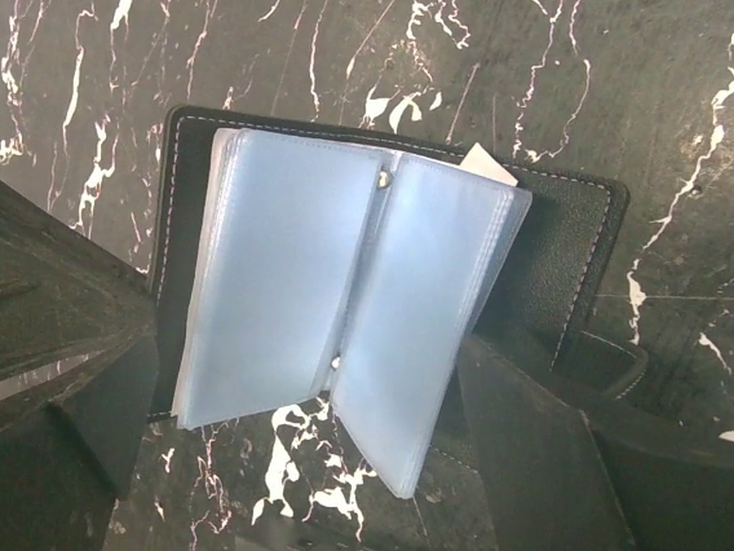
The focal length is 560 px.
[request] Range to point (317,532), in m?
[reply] 0.234 metres
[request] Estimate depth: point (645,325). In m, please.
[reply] 0.163 metres
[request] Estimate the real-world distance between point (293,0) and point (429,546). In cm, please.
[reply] 21.7 centimetres
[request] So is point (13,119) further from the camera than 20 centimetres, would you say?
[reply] yes
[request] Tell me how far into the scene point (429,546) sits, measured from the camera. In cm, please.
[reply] 20.8 centimetres
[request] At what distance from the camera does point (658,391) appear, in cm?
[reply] 16.3 centimetres
